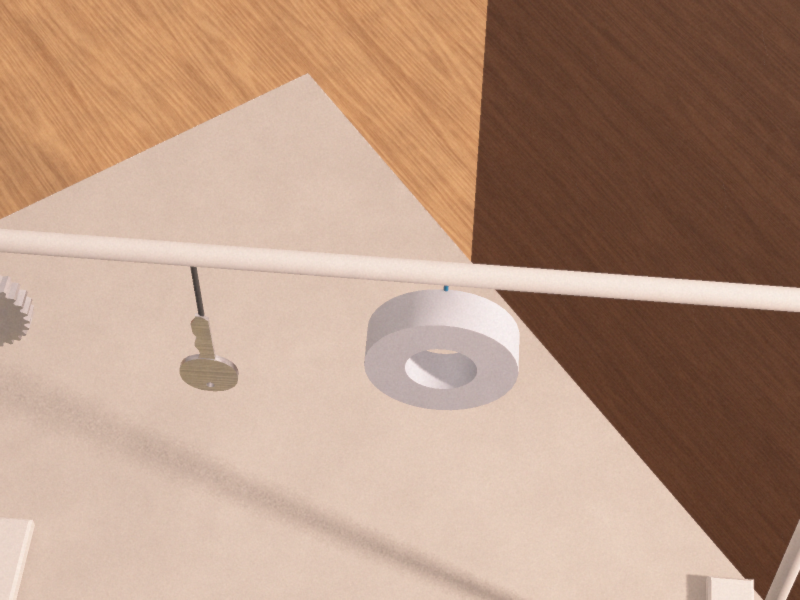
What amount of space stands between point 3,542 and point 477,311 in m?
0.511

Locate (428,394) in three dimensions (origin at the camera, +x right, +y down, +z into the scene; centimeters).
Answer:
(1.3, 4.3, 73.4)

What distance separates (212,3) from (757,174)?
167.4cm

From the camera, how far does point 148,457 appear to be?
44.60 inches

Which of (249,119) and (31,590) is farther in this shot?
(249,119)

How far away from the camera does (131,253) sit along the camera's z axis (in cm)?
69.2

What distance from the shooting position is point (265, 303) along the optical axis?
121.0cm

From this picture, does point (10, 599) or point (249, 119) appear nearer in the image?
point (10, 599)

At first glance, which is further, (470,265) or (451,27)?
(451,27)

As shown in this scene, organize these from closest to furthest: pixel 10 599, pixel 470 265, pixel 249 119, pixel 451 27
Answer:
pixel 470 265
pixel 10 599
pixel 249 119
pixel 451 27

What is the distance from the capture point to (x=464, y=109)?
8.467ft

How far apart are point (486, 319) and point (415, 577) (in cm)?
42.3

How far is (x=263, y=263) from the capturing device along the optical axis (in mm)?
689

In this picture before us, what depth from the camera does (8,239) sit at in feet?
2.278

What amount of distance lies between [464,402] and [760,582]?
2.823ft

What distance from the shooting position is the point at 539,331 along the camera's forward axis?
5.519 feet

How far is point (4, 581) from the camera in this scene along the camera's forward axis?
106.4 cm

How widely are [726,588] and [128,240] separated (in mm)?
540

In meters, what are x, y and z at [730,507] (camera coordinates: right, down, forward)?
(0.305, 0.191, 1.492)

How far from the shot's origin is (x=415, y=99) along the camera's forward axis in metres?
2.593

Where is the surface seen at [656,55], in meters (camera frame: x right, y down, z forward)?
(0.197, -0.188, 1.243)

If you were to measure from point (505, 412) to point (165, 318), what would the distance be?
0.262 metres

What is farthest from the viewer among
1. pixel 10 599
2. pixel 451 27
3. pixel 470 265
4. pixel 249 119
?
pixel 451 27
